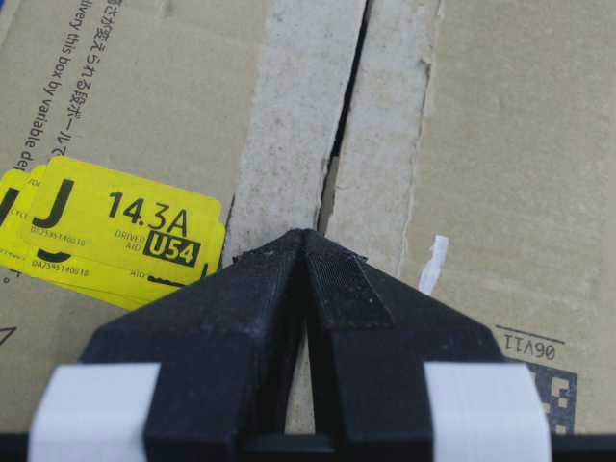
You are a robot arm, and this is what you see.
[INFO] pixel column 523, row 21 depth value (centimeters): 22.5
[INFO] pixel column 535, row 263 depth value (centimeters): 20.1
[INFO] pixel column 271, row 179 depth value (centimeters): 19.3
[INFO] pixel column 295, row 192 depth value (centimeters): 19.3
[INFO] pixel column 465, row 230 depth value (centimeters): 20.0
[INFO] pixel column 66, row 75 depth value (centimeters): 19.0
